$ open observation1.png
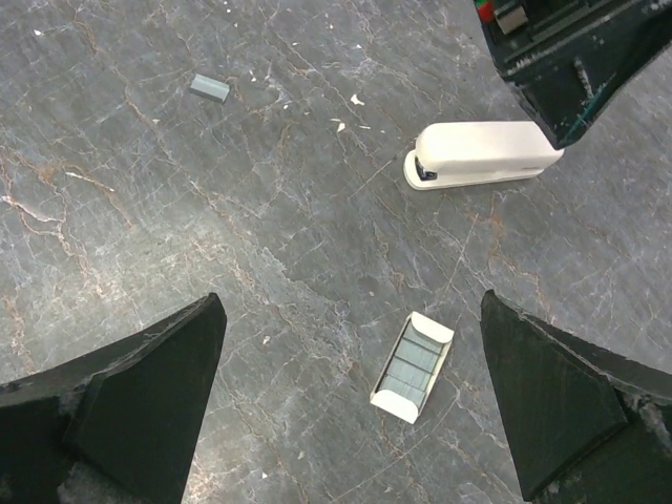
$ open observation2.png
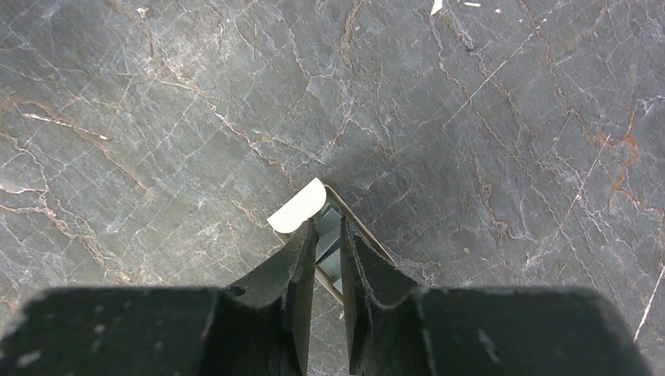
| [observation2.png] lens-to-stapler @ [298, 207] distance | 15 cm. |
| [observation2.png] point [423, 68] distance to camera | 16 cm. |
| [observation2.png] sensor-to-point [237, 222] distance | 16 cm. |
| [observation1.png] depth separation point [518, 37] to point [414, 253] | 15 cm. |
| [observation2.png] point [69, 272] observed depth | 16 cm. |
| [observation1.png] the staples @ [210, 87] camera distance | 32 cm. |
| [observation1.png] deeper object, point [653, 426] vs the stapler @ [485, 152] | The stapler @ [485, 152]. |
